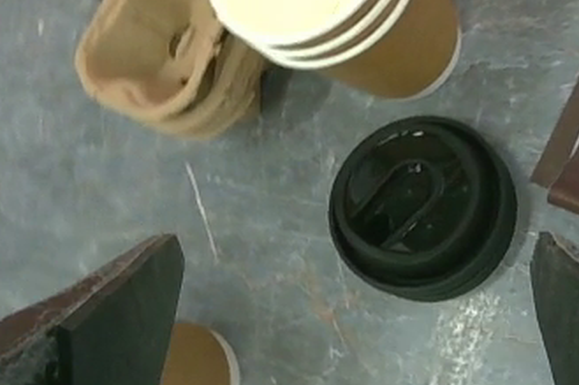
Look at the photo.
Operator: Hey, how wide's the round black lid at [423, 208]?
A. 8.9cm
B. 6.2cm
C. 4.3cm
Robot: A
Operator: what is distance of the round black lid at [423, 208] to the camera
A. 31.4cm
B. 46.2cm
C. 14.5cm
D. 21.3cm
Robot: A
